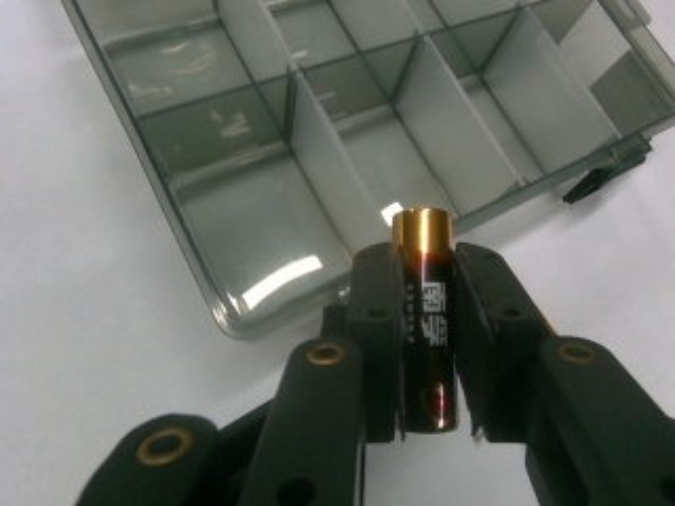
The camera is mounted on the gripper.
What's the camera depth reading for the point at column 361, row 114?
Roughly 0.186 m
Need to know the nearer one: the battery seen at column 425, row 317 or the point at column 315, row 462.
The point at column 315, row 462
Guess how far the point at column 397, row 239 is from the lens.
Roughly 0.095 m
